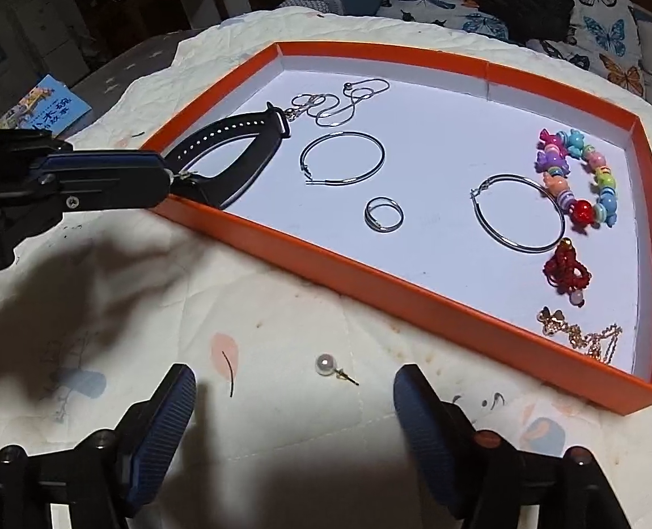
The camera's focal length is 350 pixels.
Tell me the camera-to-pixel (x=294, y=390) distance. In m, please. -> 0.107 metres
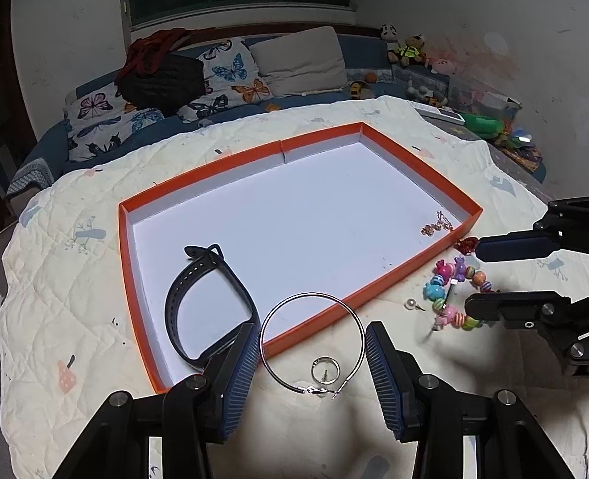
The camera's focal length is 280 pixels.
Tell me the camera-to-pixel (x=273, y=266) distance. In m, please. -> 0.247 metres
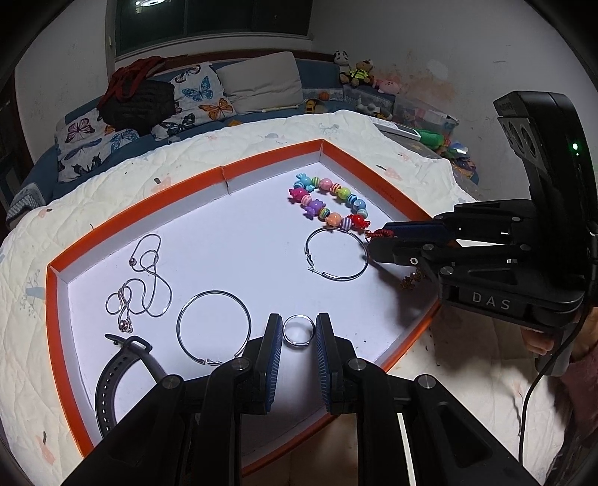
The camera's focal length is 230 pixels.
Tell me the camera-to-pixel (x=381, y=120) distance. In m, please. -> 0.480 metres
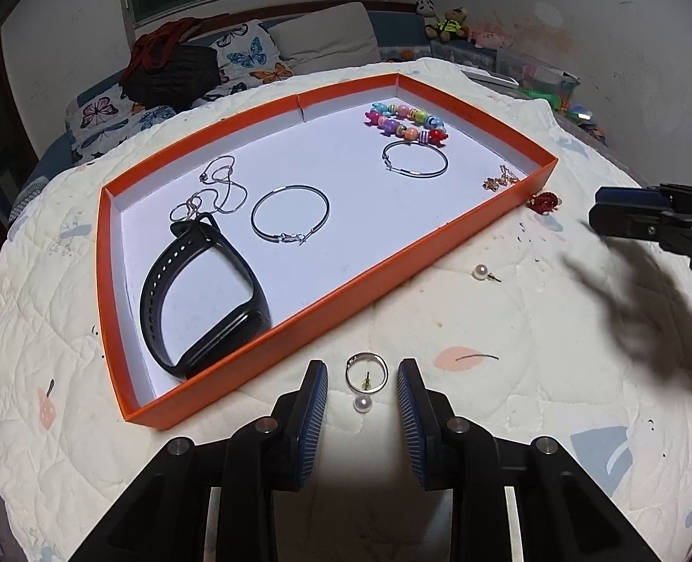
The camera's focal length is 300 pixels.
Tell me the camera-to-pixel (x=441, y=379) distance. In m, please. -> 0.136 metres
